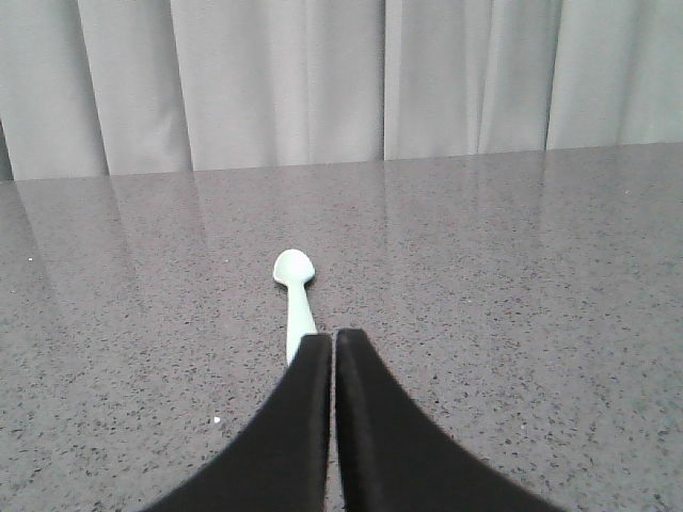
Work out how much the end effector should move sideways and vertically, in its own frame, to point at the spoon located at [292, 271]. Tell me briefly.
Move the gripper 24 mm left and 105 mm down.

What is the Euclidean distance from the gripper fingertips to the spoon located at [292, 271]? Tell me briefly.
It's 290 mm.

